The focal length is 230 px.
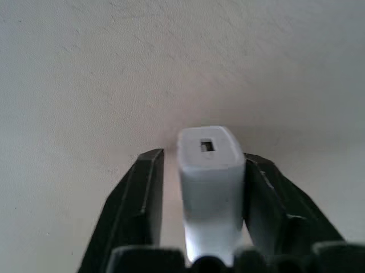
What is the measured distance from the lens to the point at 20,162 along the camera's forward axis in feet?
0.400

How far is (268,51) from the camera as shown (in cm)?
9.0

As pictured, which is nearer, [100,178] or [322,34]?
[322,34]

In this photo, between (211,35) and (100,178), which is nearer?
(211,35)

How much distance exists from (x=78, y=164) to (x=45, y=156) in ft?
0.058

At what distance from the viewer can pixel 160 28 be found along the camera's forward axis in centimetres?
8.9

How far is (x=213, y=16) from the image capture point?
0.085 m

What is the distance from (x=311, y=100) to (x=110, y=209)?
0.092 meters

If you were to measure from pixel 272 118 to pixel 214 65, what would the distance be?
36mm

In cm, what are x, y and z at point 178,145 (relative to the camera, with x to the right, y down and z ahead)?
(0.0, 0.4, 8.7)

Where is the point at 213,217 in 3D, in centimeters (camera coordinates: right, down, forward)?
(1.2, 2.9, 8.1)

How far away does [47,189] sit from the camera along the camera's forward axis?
13.0 cm

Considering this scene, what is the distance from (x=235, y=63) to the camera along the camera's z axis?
92 millimetres

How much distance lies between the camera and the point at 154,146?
11.2 cm

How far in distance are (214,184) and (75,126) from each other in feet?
0.242

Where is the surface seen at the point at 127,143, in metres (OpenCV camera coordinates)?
(-0.025, 0.004, 0.111)

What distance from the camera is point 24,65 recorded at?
3.89 inches

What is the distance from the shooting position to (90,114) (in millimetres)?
105

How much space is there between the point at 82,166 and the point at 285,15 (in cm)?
11.6

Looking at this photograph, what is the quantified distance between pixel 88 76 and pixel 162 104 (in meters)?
0.034
